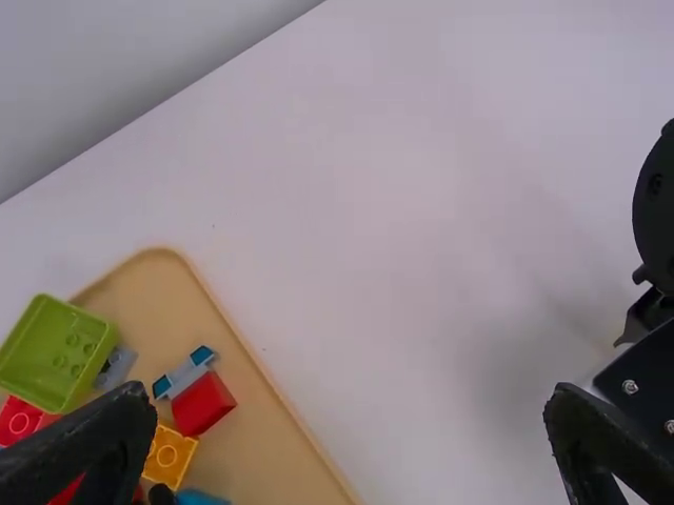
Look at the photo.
Q: Give the 3D distance separating the red block near 202,402 and the small yellow block near 170,456. (Unit: cm) No need to be exact.
A: 4 cm
Q: Give the 3D distance separating pixel 317,157 and pixel 6,347. (Unit: cm) No need to be exact.
A: 27 cm
Q: Give the 3D distance separating the lime green block near 58,355 and pixel 53,465. (Unit: cm) No need to be exact.
A: 29 cm
Q: Give the 3D distance separating pixel 535,450 and pixel 490,40. (Unit: cm) No need to be exact.
A: 36 cm
Q: Give the 3D distance separating pixel 354,286 and pixel 405,75. (Unit: cm) No need to be exact.
A: 21 cm
Q: Can you tell how far the lime green block near 58,355 is from the camera? (Unit: cm) No need to be exact.
A: 30 cm
